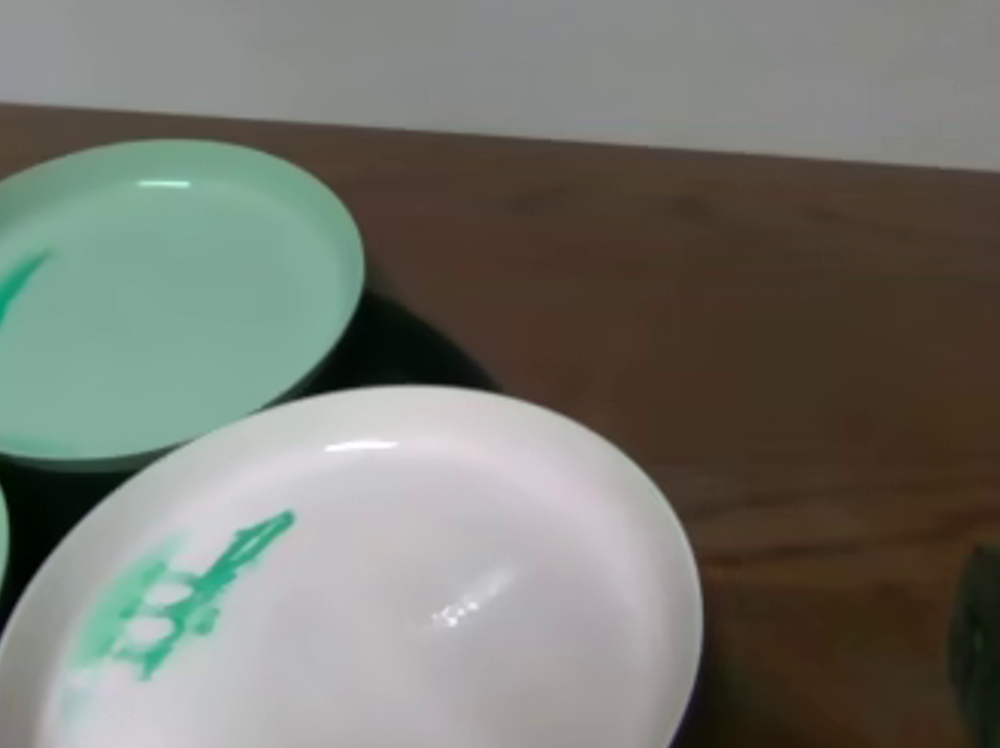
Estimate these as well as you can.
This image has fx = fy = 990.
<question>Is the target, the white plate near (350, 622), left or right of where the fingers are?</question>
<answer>Left.</answer>
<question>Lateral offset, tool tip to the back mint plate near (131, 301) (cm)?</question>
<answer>13.1 cm to the left.</answer>
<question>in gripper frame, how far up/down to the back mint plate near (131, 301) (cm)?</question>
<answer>10.7 cm down.</answer>
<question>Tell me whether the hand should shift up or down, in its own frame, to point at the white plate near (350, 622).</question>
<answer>Down.</answer>
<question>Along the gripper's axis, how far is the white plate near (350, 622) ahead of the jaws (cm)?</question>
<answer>About 14.0 cm.</answer>
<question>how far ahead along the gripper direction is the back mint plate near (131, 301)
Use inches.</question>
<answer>About 11.4 in.</answer>
